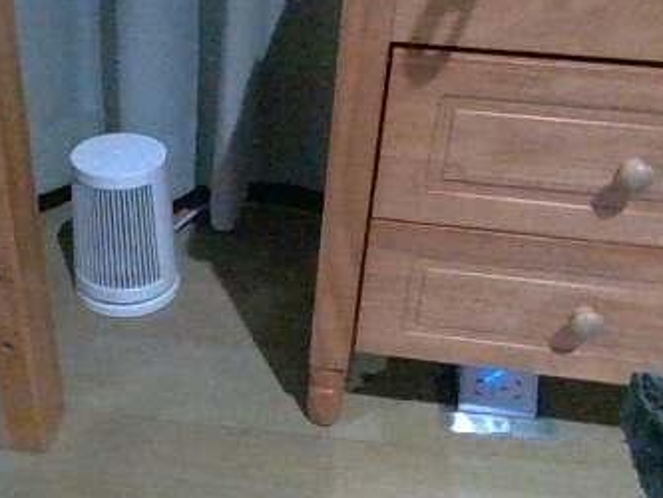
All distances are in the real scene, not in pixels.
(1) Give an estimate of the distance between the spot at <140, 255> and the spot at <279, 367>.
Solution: I'd say 20.8 cm.
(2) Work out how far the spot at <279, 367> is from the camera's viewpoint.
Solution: Depth: 86.3 cm.
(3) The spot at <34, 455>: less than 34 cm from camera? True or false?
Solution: False.
